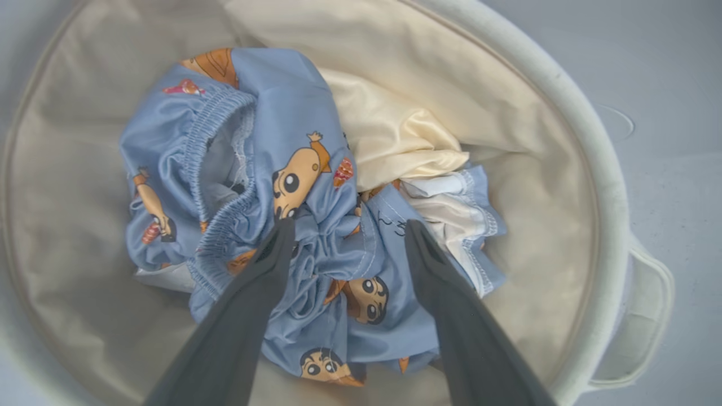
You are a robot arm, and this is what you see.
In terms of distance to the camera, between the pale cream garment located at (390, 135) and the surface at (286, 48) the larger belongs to the pale cream garment located at (390, 135).
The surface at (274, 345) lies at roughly sixteen centimetres from the camera.
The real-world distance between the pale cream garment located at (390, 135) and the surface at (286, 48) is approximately eight centimetres.
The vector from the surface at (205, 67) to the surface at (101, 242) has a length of thirteen centimetres.
